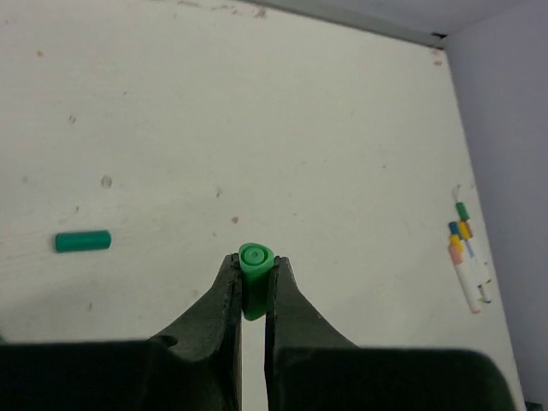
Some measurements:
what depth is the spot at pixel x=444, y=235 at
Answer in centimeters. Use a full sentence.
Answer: The depth of the spot at pixel x=444, y=235 is 56.2 cm.
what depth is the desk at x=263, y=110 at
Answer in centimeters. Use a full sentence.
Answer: The depth of the desk at x=263, y=110 is 36.3 cm.
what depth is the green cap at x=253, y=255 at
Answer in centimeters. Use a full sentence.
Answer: The depth of the green cap at x=253, y=255 is 12.9 cm.
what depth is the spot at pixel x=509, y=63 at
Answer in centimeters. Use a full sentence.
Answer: The depth of the spot at pixel x=509, y=63 is 64.0 cm.
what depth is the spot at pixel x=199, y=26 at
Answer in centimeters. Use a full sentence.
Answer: The depth of the spot at pixel x=199, y=26 is 32.9 cm.
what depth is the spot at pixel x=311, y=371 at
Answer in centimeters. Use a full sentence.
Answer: The depth of the spot at pixel x=311, y=371 is 3.2 cm.
